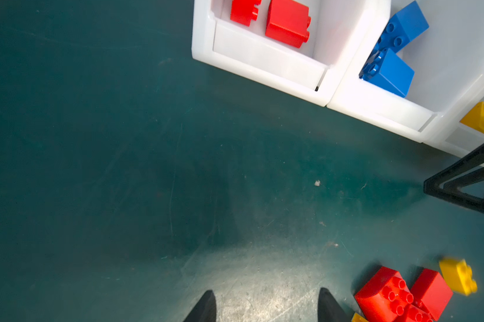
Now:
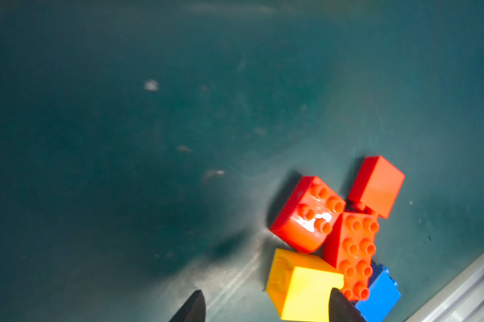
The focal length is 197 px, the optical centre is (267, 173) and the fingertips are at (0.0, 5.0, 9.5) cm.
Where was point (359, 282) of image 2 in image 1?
out of view
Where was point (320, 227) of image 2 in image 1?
[396, 309]
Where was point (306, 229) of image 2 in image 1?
[385, 306]
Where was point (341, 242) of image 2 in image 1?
out of view
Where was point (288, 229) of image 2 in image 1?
[373, 301]
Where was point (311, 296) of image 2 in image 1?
out of view
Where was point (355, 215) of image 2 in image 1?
[417, 309]
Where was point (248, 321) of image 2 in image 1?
out of view
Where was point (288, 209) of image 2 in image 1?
[374, 286]
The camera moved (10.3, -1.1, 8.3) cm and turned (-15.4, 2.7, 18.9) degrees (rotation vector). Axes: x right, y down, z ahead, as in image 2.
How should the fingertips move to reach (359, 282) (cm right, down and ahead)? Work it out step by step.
Match in image 1: out of view, so can't triangulate
Depth by eye ≈ 15.1 cm
Right of the camera ≈ 7.0 cm
Down from the camera ≈ 7.9 cm
From the fingertips = (right, down, depth) - fingertips = (7.0, 7.9, 15.1) - (0.0, 5.0, 9.5) = (7.0, 2.9, 5.6) cm
Between the fingers? no
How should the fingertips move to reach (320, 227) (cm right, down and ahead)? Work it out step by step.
Match in image 1: (396, 309)
Lens distortion: small
With the camera's turn undone = (396, 309) rotated by (15.4, -2.7, -18.9) degrees = (395, 201)
Parallax in x = 395 - 320 = 75 px
Pixels from centre = 395 - 267 = 128 px
Depth = (focal length × move right - pixels from centre × move ahead) / parallax = (197 × 10.3 - 128 × 8.3) / 75 = (2029.1 - 1062.4) / 75 = 966.7 / 75 = 12.9 cm
Right of the camera = (x - centre x) × depth / focal length = (320 - 267) × 12.9 / 197 = 3.5 cm
Down from the camera = (y - centre y) × depth / focal length = (227 - 173) × 12.9 / 197 = 3.5 cm
From the fingertips = (right, down, depth) - fingertips = (3.5, 3.5, 12.9) - (0.0, 5.0, 9.5) = (3.5, -1.5, 3.4) cm
Between the fingers? no
